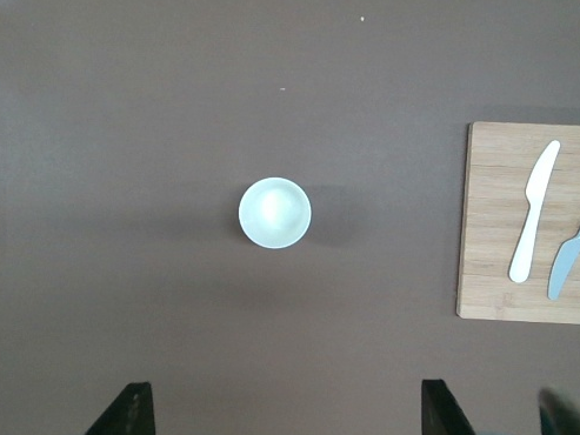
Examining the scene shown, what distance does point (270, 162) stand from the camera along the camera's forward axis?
56.5 centimetres

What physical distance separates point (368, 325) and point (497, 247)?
0.183 m

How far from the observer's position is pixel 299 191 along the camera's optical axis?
1.607 feet

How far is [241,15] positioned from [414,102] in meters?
0.235

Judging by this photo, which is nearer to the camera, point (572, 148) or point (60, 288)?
point (572, 148)

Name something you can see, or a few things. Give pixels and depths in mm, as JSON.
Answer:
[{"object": "board", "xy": [579, 226], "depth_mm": 523}, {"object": "cup", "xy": [275, 212], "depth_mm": 538}]

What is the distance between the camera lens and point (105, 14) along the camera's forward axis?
0.573 meters

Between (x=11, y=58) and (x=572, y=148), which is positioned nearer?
(x=572, y=148)

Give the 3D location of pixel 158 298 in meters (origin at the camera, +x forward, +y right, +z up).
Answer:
(0.589, -0.167, -0.103)

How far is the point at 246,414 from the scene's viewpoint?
588 mm

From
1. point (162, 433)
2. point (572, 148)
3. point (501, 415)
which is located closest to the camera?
point (572, 148)

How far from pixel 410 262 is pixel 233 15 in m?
0.372

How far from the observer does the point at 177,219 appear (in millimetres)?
581

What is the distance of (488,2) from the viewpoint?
0.529 metres

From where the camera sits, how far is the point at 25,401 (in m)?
0.614

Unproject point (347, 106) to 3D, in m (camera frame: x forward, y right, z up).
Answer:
(0.552, 0.071, 0.135)

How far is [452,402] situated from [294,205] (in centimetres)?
39.8

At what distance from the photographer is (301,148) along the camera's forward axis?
0.561 m
